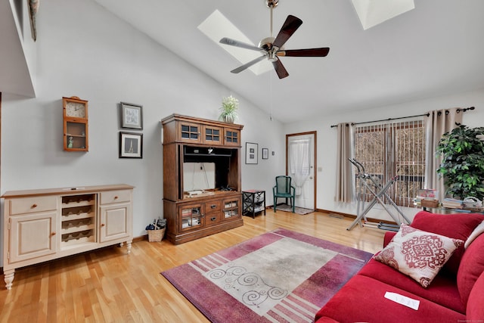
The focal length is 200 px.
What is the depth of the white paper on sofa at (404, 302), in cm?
121.9
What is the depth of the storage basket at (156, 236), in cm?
329.3
